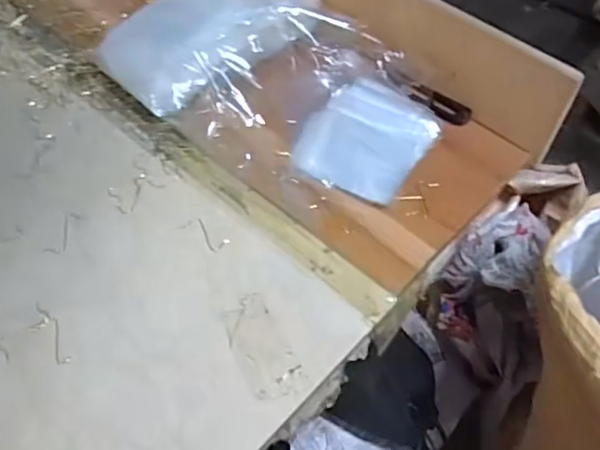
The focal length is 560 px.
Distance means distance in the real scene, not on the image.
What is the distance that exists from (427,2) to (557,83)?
0.443 ft

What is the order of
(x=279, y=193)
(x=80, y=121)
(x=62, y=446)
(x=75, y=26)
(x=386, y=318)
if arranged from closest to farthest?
(x=62, y=446) < (x=386, y=318) < (x=279, y=193) < (x=80, y=121) < (x=75, y=26)

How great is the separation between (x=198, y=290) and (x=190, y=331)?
0.03m

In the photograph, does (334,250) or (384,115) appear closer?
(334,250)

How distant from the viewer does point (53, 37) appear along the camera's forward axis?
56.5 centimetres

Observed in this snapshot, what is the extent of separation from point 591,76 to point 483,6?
558 millimetres

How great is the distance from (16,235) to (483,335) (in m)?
0.49

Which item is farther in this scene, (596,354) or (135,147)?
(135,147)

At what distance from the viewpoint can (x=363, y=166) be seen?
0.47 meters

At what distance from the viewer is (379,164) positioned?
0.47m

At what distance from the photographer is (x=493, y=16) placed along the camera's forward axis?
211.9 centimetres

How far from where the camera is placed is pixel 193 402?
0.36 m

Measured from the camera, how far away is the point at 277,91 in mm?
504

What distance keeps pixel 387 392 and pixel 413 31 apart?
0.35 m

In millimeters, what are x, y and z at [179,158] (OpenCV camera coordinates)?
(-101, -55, 480)

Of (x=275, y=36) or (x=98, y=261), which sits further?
(x=275, y=36)

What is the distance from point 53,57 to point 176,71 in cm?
15.1

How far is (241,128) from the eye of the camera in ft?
1.58

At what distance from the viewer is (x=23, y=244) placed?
1.389 ft

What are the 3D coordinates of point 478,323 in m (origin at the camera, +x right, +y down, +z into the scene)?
(0.210, 0.116, 0.650)

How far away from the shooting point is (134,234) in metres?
0.43

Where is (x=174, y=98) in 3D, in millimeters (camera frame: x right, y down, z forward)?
(-106, -107, 489)

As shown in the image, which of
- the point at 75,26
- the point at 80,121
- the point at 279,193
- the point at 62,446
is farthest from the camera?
the point at 75,26
